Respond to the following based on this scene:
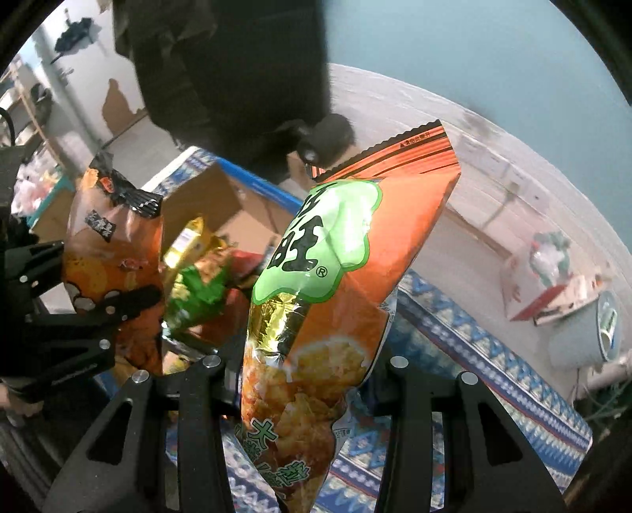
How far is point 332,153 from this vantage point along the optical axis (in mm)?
795

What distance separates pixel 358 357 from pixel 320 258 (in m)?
0.03

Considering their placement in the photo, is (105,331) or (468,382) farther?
(105,331)

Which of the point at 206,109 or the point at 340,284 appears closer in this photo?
the point at 340,284

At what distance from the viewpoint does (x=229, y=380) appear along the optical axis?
72 mm

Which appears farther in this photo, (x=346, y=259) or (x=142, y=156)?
(x=142, y=156)

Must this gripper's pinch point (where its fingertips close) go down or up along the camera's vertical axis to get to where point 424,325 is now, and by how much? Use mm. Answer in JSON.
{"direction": "down", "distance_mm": 51}

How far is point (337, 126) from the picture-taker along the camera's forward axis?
0.79 metres

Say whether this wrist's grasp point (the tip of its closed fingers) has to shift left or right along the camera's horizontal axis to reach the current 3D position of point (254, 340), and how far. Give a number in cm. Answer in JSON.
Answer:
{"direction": "left", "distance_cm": 1.7}

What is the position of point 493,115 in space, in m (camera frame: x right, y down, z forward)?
(0.499, -0.373, 0.420)

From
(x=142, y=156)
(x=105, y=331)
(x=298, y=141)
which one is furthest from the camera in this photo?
(x=142, y=156)

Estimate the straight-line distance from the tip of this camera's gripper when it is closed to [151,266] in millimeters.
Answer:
105

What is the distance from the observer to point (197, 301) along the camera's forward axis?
0.827 ft

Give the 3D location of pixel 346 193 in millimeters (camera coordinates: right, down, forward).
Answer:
(14, -21, 81)

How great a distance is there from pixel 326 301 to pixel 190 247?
0.28 m

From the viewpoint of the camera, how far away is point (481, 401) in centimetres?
5.1

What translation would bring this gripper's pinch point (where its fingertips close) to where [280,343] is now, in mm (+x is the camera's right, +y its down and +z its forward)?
(-9, -11, -62)

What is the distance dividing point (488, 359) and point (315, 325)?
0.31 metres

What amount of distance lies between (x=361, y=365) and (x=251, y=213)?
34.3cm

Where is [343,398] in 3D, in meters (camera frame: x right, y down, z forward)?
(0.012, 0.048, 0.070)

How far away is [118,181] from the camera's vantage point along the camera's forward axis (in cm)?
10.7

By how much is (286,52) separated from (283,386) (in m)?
0.79

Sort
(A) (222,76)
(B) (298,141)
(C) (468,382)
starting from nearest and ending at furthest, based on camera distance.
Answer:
(C) (468,382) → (A) (222,76) → (B) (298,141)

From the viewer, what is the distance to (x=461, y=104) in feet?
1.56

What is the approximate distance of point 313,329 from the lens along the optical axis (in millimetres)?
68

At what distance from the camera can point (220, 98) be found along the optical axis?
0.52 m

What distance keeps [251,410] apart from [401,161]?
101 millimetres
